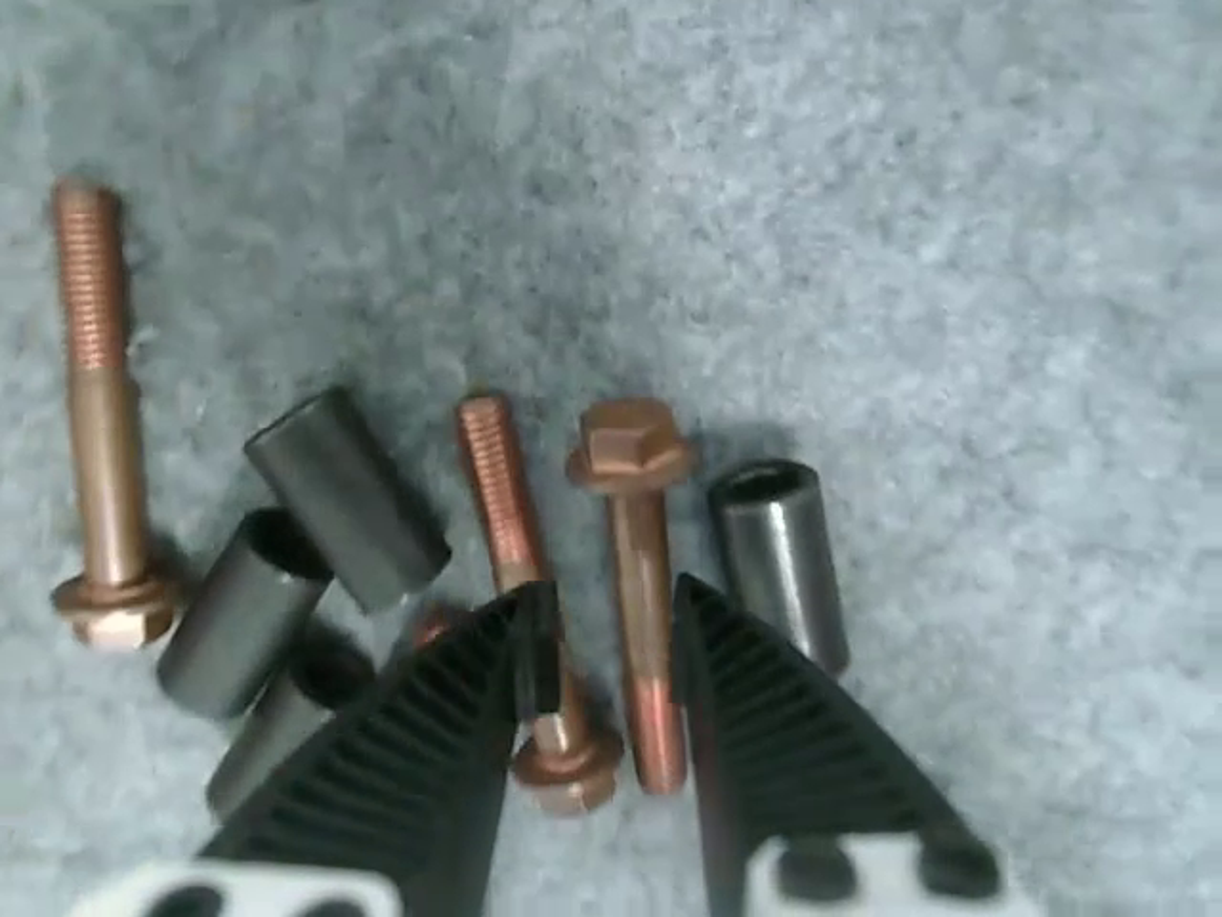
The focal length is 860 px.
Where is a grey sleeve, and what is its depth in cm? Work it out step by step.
Pixel: (783, 558)
Opposite edges: (729, 580), (832, 562)
Apparent size = √((832 − 729)² + (580 − 562)²) = 105 px
True size ≈ 1.6 cm
Distance = focal length × true size / apparent size = 860 × 1.6 / 105 = 13.1 cm
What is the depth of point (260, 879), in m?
0.074
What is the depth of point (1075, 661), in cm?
15.4
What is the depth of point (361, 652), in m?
0.161
